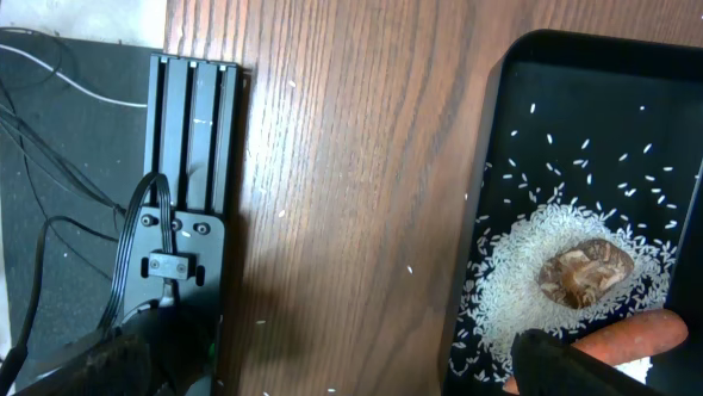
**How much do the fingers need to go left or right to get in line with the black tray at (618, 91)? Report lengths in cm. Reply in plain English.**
20.4cm right or so.

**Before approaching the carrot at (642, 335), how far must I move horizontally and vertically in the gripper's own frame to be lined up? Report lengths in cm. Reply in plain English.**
You'd move 22.6cm right and 12.9cm down.

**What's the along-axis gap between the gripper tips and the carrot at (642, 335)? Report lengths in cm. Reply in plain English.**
Something like 14.2cm.

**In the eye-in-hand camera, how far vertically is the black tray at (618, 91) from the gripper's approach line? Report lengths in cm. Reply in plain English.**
Moving 3.2cm up aligns it.

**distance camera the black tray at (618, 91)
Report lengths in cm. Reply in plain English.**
The black tray at (618, 91) sits about 27.1cm away.

